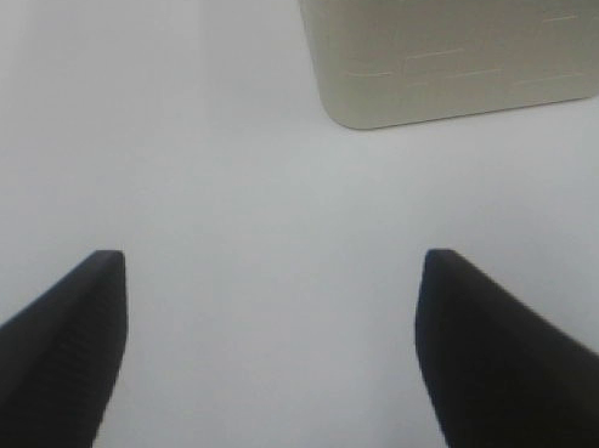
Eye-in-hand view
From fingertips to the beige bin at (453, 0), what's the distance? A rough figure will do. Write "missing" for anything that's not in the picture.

Around 264 mm.

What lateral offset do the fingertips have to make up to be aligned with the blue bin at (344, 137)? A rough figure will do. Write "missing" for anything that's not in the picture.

missing

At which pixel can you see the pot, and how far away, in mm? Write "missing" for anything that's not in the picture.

missing

